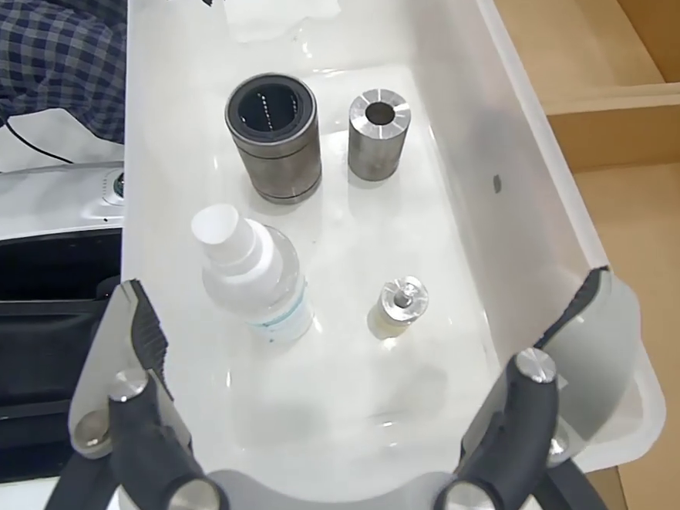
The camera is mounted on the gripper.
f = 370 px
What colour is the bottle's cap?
The bottle's cap is white.

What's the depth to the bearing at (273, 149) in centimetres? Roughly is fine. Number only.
20

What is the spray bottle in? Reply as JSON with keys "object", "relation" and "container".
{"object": "spray bottle", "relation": "in", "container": "white tray"}

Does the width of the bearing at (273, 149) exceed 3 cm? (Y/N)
Y

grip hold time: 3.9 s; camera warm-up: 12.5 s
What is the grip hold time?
The grip hold time is 3.9 s.

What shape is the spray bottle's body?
The spray bottle's body is roughly cylindrical.

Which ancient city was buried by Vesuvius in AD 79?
Pompeii was buried by the eruption of Vesuvius in AD 79.

